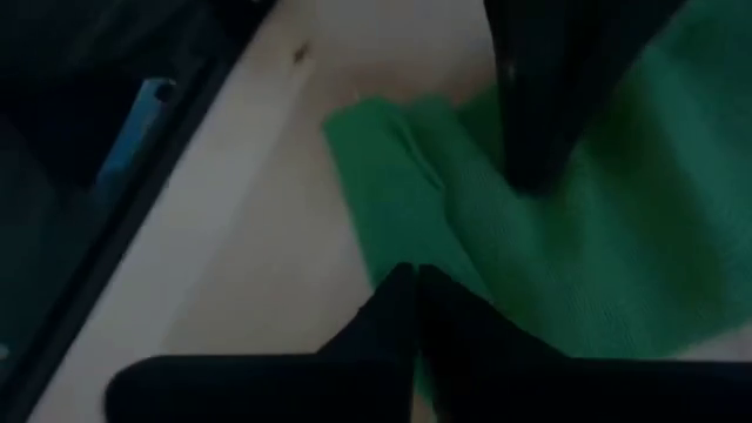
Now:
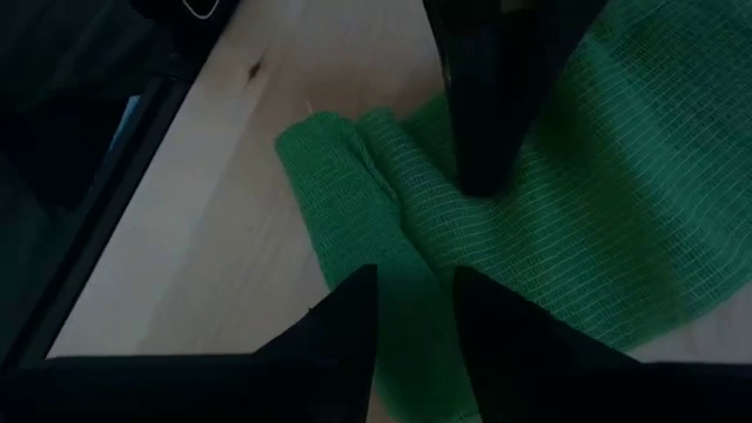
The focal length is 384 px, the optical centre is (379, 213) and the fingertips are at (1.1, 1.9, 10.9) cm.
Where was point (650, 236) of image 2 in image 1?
[699, 239]
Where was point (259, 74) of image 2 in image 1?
[304, 57]
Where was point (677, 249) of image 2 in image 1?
[726, 254]
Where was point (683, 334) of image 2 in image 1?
[732, 337]
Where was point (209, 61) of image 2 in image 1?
[252, 43]
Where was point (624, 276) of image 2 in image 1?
[674, 278]
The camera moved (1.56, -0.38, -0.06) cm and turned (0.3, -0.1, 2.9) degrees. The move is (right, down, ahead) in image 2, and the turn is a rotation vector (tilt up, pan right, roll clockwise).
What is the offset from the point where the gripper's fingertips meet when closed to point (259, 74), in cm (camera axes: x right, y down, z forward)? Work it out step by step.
Match in image 1: (304, 57)
Lens distortion: small
With the camera's turn undone = (304, 57) rotated by (-0.3, 0.1, -2.9) degrees = (297, 63)
Parallax in x = 297 - 259 = 38 px
Pixels from centre = 297 - 379 = -82 px
Depth = (focal length · move right - pixels from centre · move ahead) / parallax = (384 · 1.56 - (-82) · (-0.06)) / 38 = (599.04 - 4.92) / 38 = 594.12 / 38 = 15.6 cm
Right of the camera = (x - centre x) · depth / focal length = (259 - 379) · 15.6 / 384 = -4.9 cm
Down from the camera = (y - centre y) · depth / focal length = (74 - 213) · 15.6 / 384 = -5.6 cm
From the fingertips = (right, down, depth) - fingertips = (-4.9, -5.6, 15.6) - (1.1, 1.9, 10.9) = (-6.0, -7.5, 4.7) cm
Between the fingers? no
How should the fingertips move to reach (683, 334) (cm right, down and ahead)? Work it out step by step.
Match in image 1: (732, 337)
Lens distortion: small
With the camera's turn undone = (732, 337) rotated by (-0.3, 0.1, -2.9) degrees = (740, 321)
Parallax in x = 740 - 683 = 57 px
Pixels from centre = 740 - 379 = 361 px
Depth = (focal length · move right - pixels from centre · move ahead) / parallax = (384 · 1.56 - 361 · (-0.06)) / 57 = (599.04 - (-21.66)) / 57 = 620.7 / 57 = 10.9 cm
Right of the camera ≈ 8.8 cm
Down from the camera ≈ 3.5 cm
From the fingertips = (right, down, depth) - fingertips = (8.8, 3.5, 10.9) - (1.1, 1.9, 10.9) = (7.7, 1.6, 0.0) cm
Between the fingers? no
